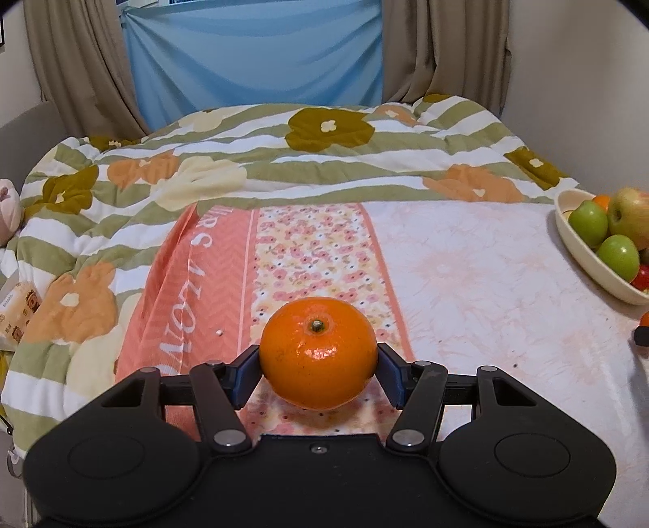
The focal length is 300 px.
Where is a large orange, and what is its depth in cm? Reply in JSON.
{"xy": [319, 356], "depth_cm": 12.3}
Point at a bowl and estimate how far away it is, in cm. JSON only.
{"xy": [571, 198], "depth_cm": 29.1}
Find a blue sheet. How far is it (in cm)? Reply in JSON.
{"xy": [206, 54], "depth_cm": 98.9}
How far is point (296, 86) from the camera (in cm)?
118.4
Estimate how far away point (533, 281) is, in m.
0.229
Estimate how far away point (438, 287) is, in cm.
23.0
